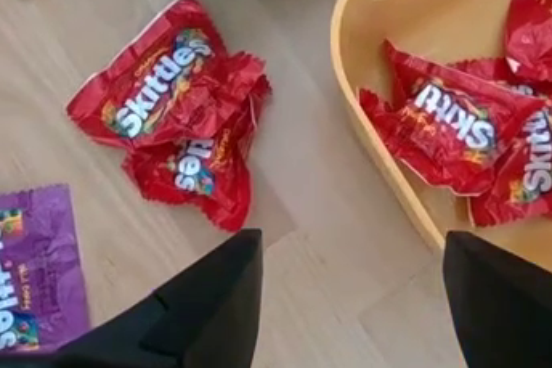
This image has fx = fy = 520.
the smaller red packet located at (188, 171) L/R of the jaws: left
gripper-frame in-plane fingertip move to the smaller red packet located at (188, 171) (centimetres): left by 6.3; down by 3.3
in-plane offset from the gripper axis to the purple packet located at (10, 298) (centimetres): left by 14.3; down by 8.5
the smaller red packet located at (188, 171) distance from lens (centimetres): 23.4
